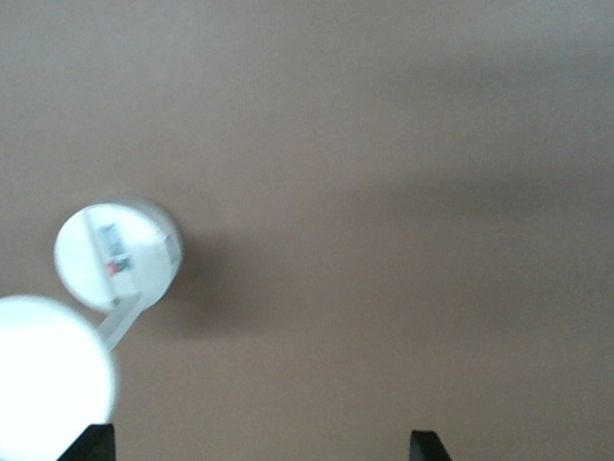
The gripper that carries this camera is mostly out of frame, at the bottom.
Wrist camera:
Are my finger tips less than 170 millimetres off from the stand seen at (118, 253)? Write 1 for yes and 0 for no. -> 0
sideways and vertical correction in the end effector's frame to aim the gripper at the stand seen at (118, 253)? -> 167 millimetres to the left / 48 millimetres up
